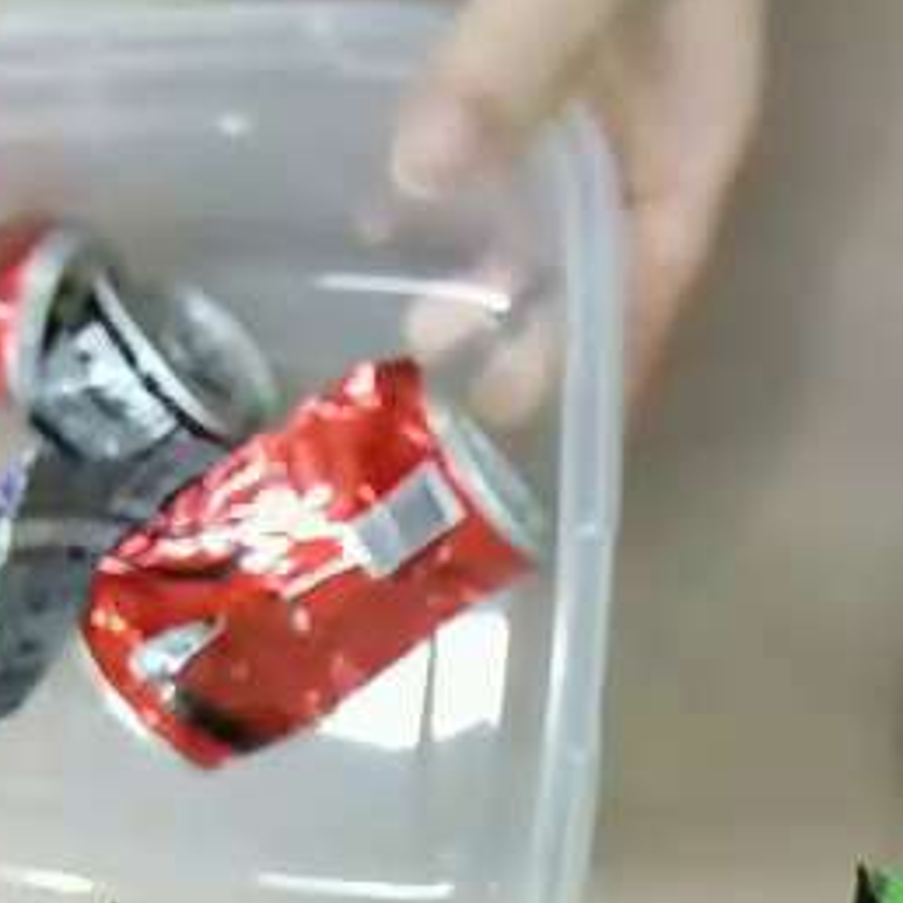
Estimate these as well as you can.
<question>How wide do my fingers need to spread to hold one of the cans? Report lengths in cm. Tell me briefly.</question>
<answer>Around 5.5 cm, I'd say.</answer>
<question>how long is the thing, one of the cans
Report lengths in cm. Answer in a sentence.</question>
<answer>It's 9.3 cm long.</answer>
